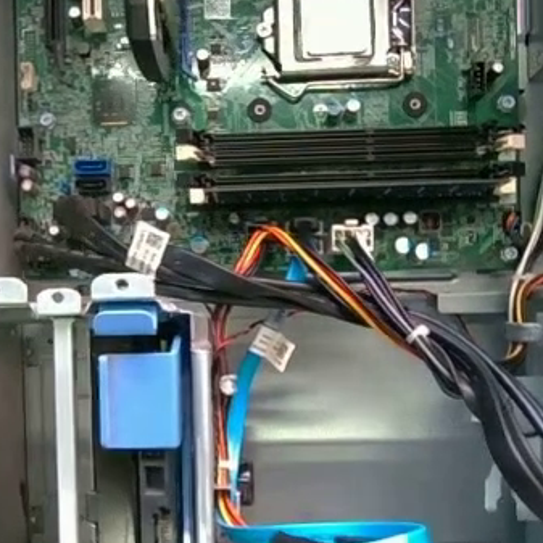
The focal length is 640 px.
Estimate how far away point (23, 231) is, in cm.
29.7
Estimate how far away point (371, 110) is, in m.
0.307
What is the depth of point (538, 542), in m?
0.301
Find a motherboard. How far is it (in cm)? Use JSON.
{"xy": [324, 94], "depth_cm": 30.8}
